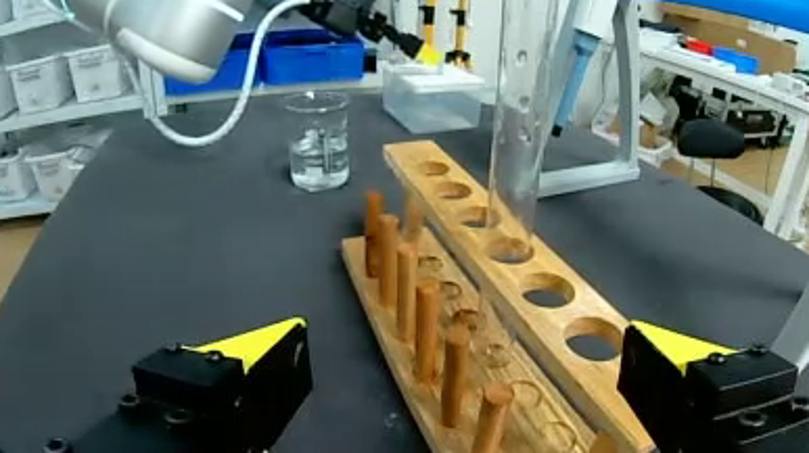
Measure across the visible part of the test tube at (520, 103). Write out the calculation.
Physical span ≈ 2.1 cm
Opposite edges: (496, 102), (551, 106)
Apparent span = √((551 - 496)² + (106 - 102)²) = 55 px
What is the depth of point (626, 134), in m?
0.461
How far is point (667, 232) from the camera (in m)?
0.377
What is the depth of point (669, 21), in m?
3.061
